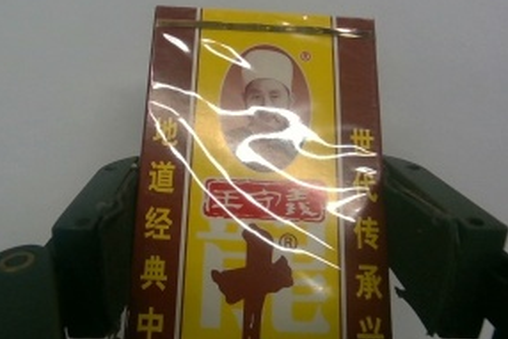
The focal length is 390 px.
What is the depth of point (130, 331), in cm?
7.8
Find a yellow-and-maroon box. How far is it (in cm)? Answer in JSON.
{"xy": [258, 299], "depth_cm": 8.0}
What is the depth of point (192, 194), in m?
0.085
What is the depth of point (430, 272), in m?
0.073
